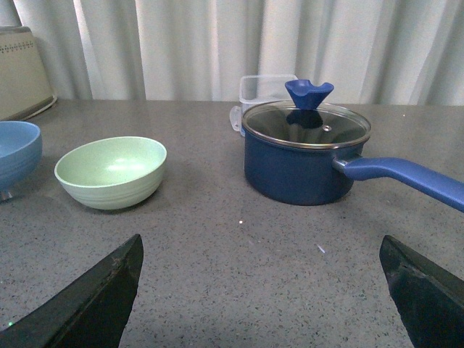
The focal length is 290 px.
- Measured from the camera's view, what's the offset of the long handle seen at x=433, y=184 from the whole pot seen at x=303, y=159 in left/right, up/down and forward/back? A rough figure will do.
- 9 cm to the right, 3 cm down, 9 cm back
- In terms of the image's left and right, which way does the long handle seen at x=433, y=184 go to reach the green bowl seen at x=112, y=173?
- left
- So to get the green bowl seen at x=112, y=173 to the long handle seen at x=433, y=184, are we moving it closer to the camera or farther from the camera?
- closer
